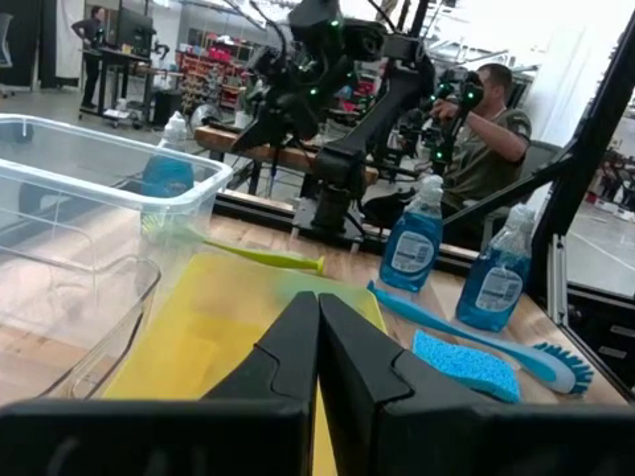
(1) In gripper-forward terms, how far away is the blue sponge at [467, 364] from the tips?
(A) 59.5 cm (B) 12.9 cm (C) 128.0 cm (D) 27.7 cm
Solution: (D)
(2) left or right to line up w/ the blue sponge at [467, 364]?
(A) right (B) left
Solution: (A)
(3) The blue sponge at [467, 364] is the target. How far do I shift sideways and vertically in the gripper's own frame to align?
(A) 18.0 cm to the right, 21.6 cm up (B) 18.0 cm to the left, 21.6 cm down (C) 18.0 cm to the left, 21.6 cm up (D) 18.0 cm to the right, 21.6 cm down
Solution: (D)
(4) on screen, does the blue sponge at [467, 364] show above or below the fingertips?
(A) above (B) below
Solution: (B)
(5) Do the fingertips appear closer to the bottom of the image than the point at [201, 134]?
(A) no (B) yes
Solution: (B)
